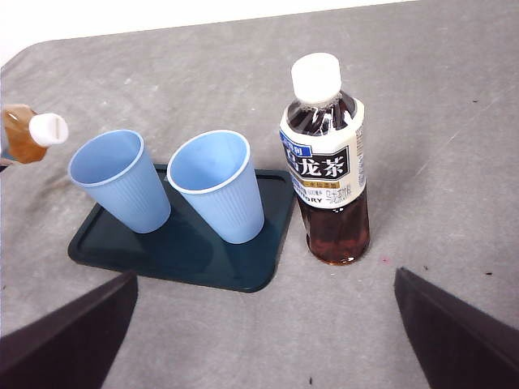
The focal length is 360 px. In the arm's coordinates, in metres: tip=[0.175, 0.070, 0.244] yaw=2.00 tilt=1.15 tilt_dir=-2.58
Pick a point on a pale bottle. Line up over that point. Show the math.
Pale bottle: pixel (32, 134)
Where the gripper would land: below the image
Gap right in the image ≈ -0.271 m
Gap up in the image ≈ 0.243 m
Image right, in the arm's axes = (cos(yaw), sin(yaw)) = (cos(2.00), sin(2.00)) = (-0.416, 0.909)
Image up, in the arm's axes = (-sin(yaw), cos(yaw)) = (-0.909, -0.416)
Move = gap right × image right + gap up × image up = -0.271 × (-0.416, 0.909) + 0.243 × (-0.909, -0.416) = (-0.108, -0.347) m
Target = tip + move = (0.175, 0.070) + (-0.108, -0.347) = (0.067, -0.277) m
Length of the move = √((-0.108)² + (-0.347)²) = 0.363 m
Already lined up (within 0.02 m)? 0.363 ≥ 0.02, so no
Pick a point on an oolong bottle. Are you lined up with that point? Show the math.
Oolong bottle: pixel (327, 162)
Where the gripper would land: below the image
Gap right in the image ≈ 0.023 m
Gap up in the image ≈ 0.127 m
Image right, in the arm's axes = (cos(yaw), sin(yaw)) = (cos(2.00), sin(2.00)) = (-0.416, 0.909)
Image up, in the arm's axes = (-sin(yaw), cos(yaw)) = (-0.909, -0.416)
Move = gap right × image right + gap up × image up = 0.023 × (-0.416, 0.909) + 0.127 × (-0.909, -0.416) = (-0.125, -0.032) m
Target = tip + move = (0.175, 0.070) + (-0.125, -0.032) = (0.050, 0.038) m
Length of the move = √((-0.125)² + (-0.032)²) = 0.129 m
Lined up (within 0.02 m)? 0.129 ≥ 0.02, so no
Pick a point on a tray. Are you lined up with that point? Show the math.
Tray: pixel (203, 262)
Where the gripper would land: below the image
Gap right in the image ≈ -0.131 m
Gap up in the image ≈ 0.158 m
Image right, in the arm's axes = (cos(yaw), sin(yaw)) = (cos(2.00), sin(2.00)) = (-0.416, 0.909)
Image up, in the arm's axes = (-sin(yaw), cos(yaw)) = (-0.909, -0.416)
Move = gap right × image right + gap up × image up = -0.131 × (-0.416, 0.909) + 0.158 × (-0.909, -0.416) = (-0.089, -0.185) m
Target = tip + move = (0.175, 0.070) + (-0.089, -0.185) = (0.086, -0.115) m
Length of the move = √((-0.089)² + (-0.185)²) = 0.205 m
Lined up (within 0.02 m)? 0.205 ≥ 0.02, so no
